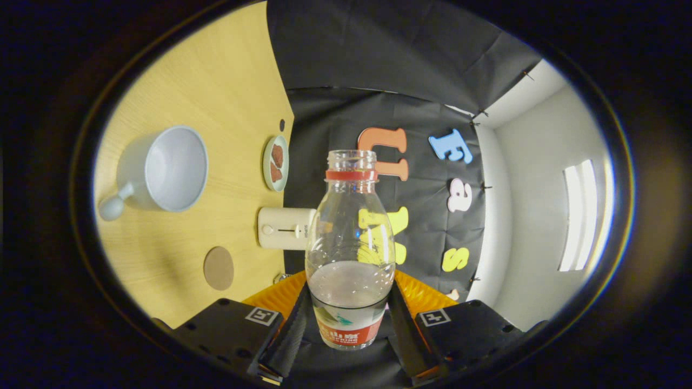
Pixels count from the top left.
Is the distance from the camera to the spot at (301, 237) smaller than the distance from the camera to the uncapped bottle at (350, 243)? No.
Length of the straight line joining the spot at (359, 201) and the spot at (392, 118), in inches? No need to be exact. 40 inches.
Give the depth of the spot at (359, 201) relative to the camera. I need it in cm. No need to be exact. 10 centimeters.
